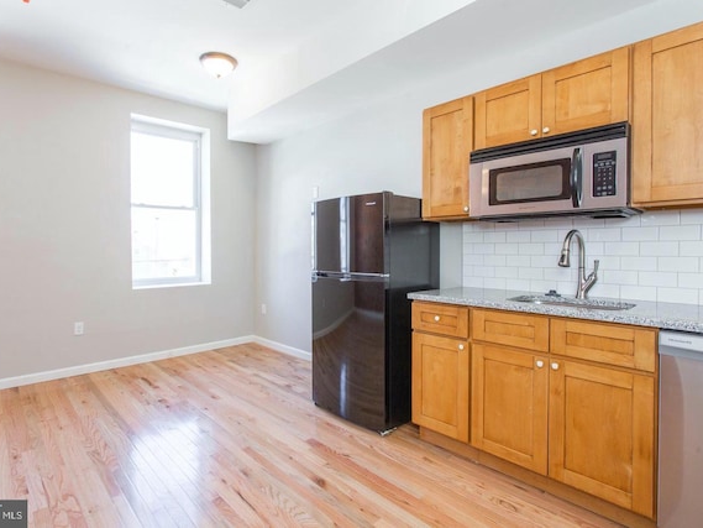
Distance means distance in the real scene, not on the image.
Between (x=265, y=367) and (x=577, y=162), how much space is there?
125 inches

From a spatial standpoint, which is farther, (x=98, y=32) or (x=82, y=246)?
(x=82, y=246)

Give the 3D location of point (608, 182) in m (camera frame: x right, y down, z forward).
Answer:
(1.21, -0.38, 1.92)

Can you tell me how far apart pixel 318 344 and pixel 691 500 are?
2.16 meters

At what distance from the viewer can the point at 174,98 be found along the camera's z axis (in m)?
4.17

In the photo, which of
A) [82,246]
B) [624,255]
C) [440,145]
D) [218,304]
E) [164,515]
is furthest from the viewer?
[218,304]

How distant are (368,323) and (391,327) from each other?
15cm

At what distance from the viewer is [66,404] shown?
2.96 meters

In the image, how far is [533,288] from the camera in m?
2.54

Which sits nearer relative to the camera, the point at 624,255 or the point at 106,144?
the point at 624,255

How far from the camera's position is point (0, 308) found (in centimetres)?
326

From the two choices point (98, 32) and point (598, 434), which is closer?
point (598, 434)

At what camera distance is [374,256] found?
2585mm

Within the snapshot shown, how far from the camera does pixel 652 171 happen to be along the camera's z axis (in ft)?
6.03

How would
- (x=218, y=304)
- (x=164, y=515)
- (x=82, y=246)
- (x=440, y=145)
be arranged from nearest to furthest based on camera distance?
(x=164, y=515) < (x=440, y=145) < (x=82, y=246) < (x=218, y=304)

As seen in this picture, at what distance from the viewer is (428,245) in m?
2.87

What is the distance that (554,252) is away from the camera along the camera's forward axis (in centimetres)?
245

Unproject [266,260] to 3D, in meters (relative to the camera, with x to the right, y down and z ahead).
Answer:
(-1.05, -0.05, 4.86)

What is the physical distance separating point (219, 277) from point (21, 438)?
2501mm

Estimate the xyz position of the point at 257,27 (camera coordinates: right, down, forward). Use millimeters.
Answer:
(-687, -1721, 2877)

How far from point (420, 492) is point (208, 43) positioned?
11.1 feet

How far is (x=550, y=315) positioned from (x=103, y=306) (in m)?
3.89

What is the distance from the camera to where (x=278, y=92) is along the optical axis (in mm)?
3360
